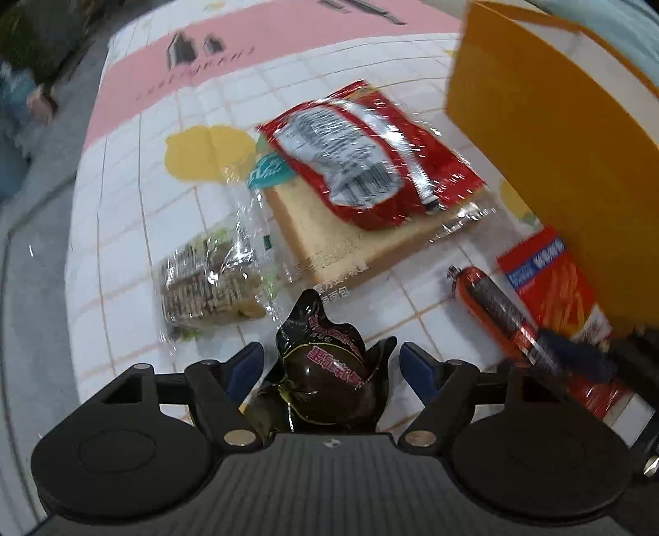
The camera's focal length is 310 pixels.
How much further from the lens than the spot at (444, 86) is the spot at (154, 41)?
About 11.9 cm
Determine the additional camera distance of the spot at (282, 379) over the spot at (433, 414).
About 5.8 cm
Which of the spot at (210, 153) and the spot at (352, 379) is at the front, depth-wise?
The spot at (352, 379)
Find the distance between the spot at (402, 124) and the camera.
About 15.9 cm
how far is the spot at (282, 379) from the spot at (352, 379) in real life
About 3.1 cm
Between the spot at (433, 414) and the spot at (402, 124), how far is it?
About 15.3 cm
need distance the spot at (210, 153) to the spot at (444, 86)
About 23.4 cm
